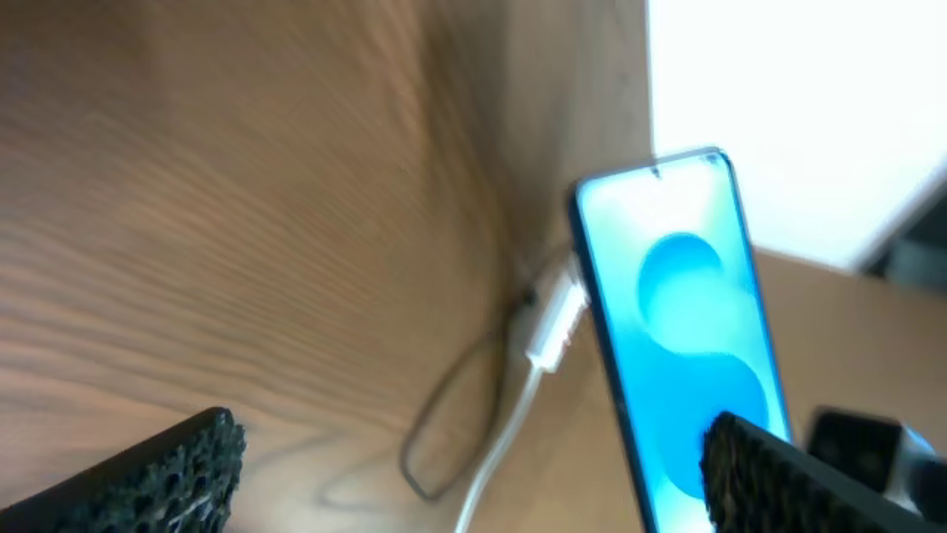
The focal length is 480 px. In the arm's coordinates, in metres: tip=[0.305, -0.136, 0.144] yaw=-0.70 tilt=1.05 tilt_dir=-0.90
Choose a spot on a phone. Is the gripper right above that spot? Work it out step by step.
Phone: pixel (656, 213)
Where the gripper would land: (78, 228)
Gap right in the picture ≈ 0.113 m
Gap up in the picture ≈ -0.002 m
Picture right, in the arm's axes = (cos(yaw), sin(yaw)) = (cos(-0.70), sin(-0.70)) = (0.765, -0.644)
Picture up, in the arm's axes = (-sin(yaw), cos(yaw)) = (0.644, 0.765)
Move = gap right · picture right + gap up · picture up = 0.113 · (0.765, -0.644) + (-0.002) · (0.644, 0.765) = (0.085, -0.074) m
New position = tip + move = (0.305, -0.136) + (0.085, -0.074) = (0.390, -0.210) m
Distance to move = √(0.085² + (-0.074)²) = 0.113 m
Lined up (within 0.02 m)? 0.113 ≥ 0.02, so no
